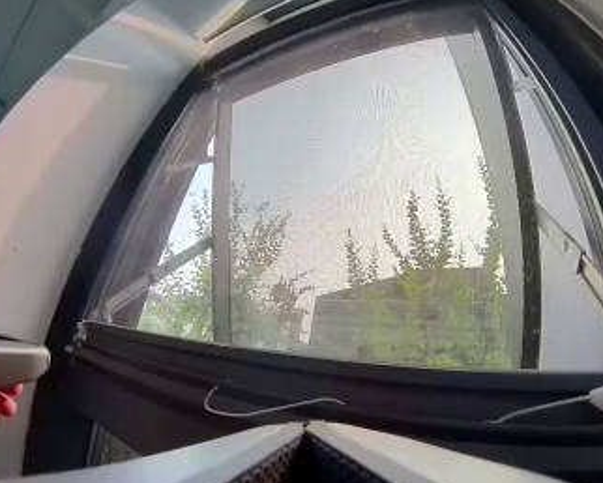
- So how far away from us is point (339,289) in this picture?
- 56.9 centimeters
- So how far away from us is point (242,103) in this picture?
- 79.2 centimeters
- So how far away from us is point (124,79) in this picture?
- 54.0 centimeters
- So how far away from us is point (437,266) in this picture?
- 48.9 centimeters
